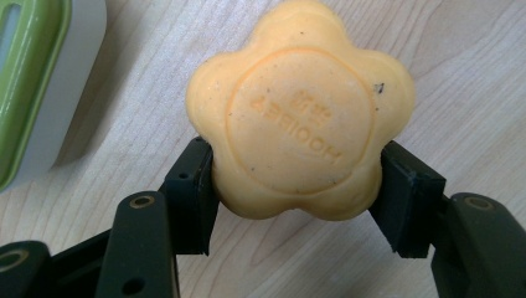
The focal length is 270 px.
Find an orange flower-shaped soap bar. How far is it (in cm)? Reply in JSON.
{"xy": [300, 101], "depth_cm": 6.0}
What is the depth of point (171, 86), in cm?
11.1
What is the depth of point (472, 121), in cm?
11.2
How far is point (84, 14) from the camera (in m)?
0.08
